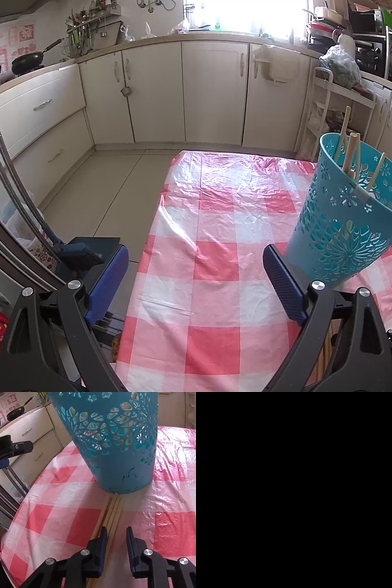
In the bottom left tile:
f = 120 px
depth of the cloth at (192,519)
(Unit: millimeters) The camera is 101 mm from the cloth at (192,519).
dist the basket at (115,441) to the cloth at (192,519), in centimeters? I get 12.5 cm.
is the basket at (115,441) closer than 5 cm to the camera No.
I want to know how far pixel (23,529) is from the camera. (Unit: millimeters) It's 183 mm away.
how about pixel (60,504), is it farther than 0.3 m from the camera No.
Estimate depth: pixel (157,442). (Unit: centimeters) Roughly 23.8 cm.
